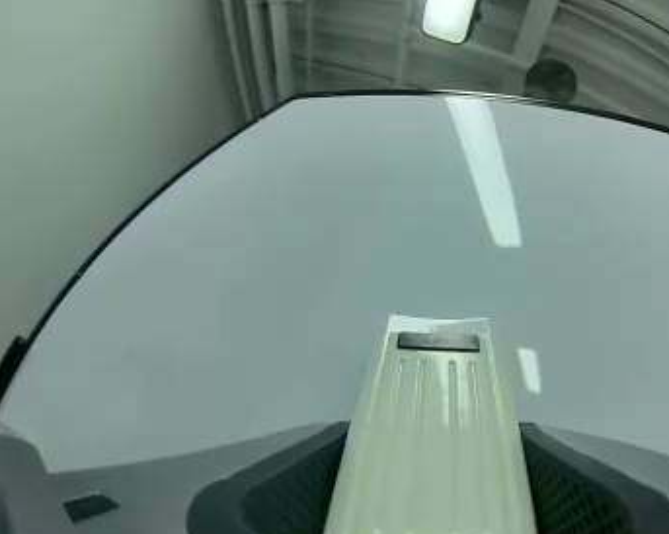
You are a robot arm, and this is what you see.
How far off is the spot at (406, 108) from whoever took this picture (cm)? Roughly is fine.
38cm.

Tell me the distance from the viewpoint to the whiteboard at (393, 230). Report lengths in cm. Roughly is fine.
21cm.

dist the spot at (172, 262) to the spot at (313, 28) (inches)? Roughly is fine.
78in.

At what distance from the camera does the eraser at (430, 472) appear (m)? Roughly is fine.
0.08m.

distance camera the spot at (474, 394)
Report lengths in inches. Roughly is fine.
4in.

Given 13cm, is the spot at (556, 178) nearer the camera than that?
No.

